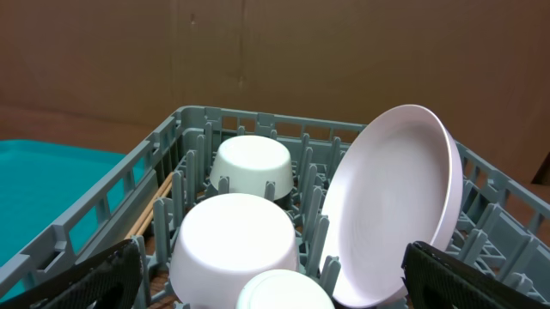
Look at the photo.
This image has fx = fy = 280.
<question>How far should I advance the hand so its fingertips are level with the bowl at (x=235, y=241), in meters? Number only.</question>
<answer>0.102</answer>
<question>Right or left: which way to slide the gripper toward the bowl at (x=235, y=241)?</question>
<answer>left</answer>
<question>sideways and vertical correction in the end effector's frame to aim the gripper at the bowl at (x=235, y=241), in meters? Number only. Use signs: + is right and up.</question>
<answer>[-0.030, -0.086]</answer>
